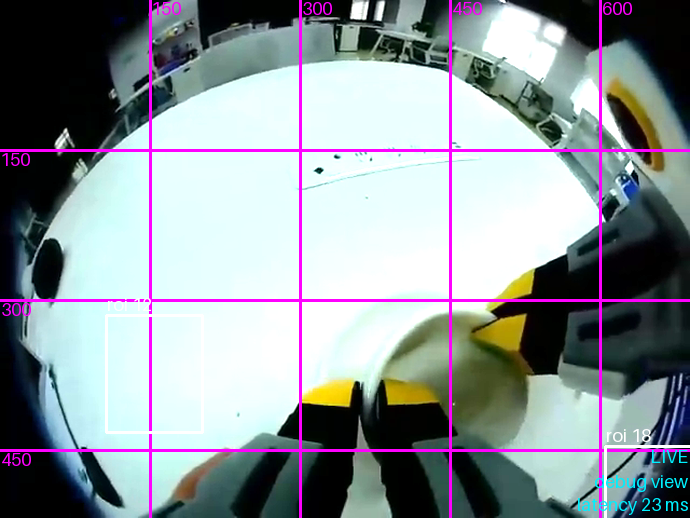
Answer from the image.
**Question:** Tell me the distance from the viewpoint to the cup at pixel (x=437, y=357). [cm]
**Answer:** 11.6

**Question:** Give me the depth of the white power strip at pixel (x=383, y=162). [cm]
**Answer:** 26.6

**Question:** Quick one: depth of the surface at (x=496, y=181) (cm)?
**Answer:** 29.0

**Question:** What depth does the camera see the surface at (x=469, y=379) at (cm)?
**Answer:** 11.3

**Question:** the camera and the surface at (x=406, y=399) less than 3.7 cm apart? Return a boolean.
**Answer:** false

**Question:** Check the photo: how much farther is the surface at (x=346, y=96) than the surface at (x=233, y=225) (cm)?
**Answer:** 14.2

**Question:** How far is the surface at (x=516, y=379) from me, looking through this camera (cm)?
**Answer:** 10.7

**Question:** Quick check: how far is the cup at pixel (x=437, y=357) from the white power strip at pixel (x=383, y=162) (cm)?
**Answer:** 24.4

